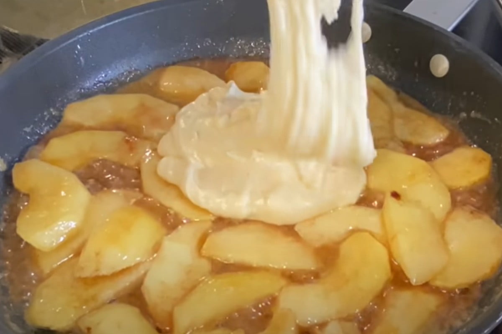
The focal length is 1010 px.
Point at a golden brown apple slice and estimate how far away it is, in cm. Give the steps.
Position in the image: (77, 294)
Endpoints: (25, 314), (149, 264)
Apparent size = √((149 - 25)² + (314 - 264)²) = 134 px
Actual size ≈ 6.3 cm
Distance = focal length · actual size / apparent size = 1010 · 6.3 / 134 = 47.5 cm
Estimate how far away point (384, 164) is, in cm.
52.0
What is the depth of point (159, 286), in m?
0.48
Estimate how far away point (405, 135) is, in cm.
55.0
